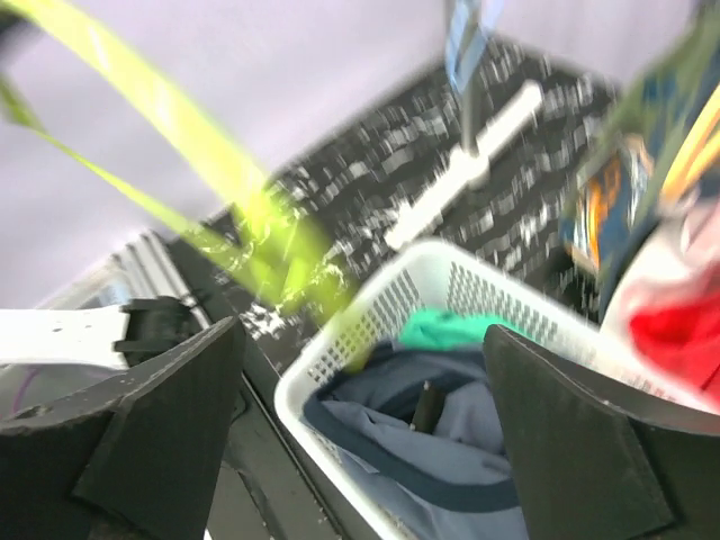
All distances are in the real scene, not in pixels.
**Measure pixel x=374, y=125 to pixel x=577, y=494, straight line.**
78.6 centimetres

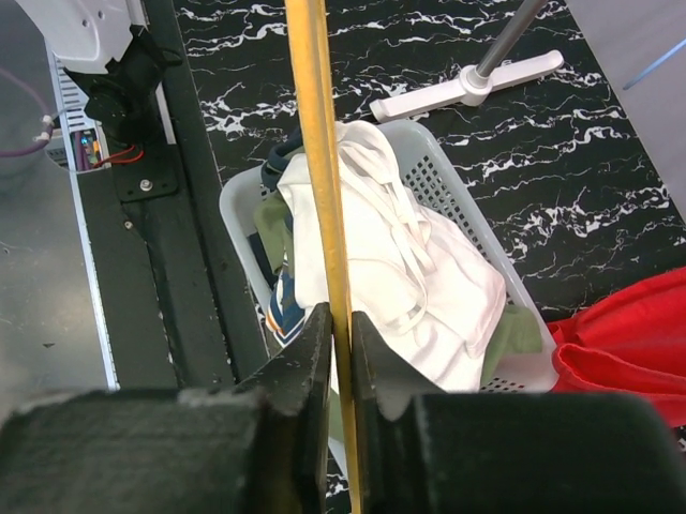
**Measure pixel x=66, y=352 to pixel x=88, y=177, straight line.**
21.0 centimetres

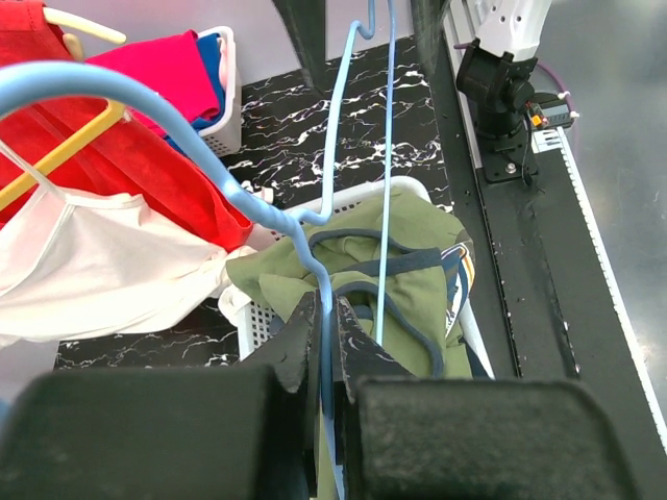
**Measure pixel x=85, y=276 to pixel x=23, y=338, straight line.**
10.3 centimetres

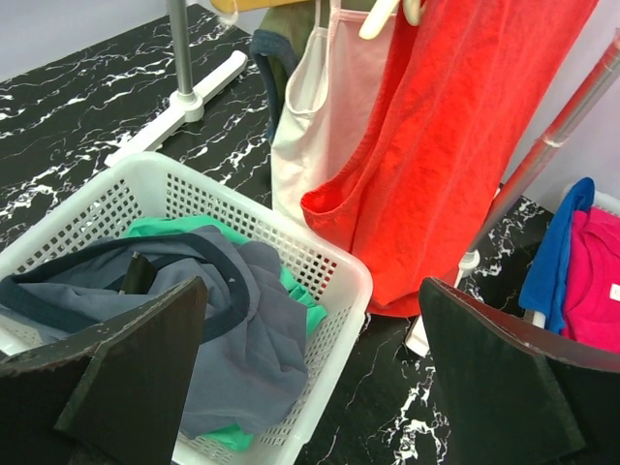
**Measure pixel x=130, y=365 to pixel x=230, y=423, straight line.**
30.8 centimetres

